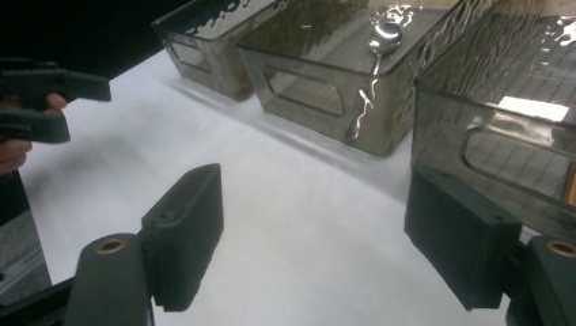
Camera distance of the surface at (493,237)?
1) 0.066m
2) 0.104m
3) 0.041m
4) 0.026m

1

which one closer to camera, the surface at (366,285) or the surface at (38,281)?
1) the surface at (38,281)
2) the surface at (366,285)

2

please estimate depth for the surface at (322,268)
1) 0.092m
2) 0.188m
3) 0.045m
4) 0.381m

2

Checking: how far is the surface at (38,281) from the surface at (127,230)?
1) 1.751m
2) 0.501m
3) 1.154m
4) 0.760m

3

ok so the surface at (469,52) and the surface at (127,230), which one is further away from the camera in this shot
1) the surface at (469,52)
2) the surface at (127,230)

2

